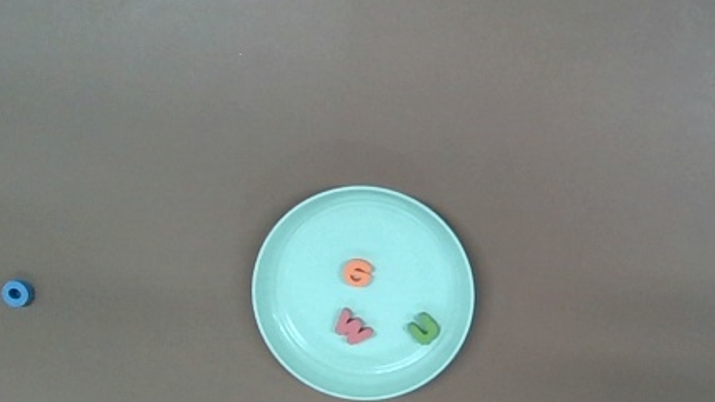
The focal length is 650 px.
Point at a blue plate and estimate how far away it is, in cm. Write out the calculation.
Position in the image: (362, 276)
Endpoints: (252, 293), (474, 293)
Span in the image = 474 - 252 = 222 px
True span ~ 19.9 cm
Distance from the camera = focal length * true span / span in the image = 650 * 19.9 / 222 = 58.3 cm
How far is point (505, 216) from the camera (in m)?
0.586
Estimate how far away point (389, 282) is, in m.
0.594
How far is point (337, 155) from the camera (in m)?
0.580
